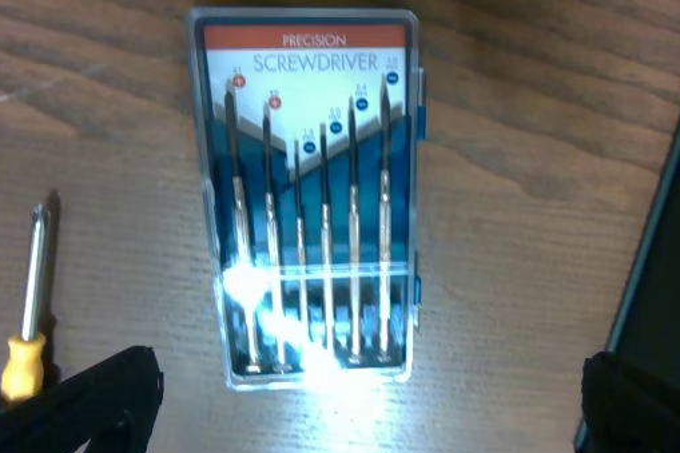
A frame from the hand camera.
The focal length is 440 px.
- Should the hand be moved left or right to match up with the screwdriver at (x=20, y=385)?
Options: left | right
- left
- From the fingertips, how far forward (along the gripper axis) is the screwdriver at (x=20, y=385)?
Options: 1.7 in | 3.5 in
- 1.7 in
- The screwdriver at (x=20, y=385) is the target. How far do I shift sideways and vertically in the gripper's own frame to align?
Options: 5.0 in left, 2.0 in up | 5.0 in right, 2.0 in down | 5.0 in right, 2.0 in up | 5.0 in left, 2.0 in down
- 5.0 in left, 2.0 in down
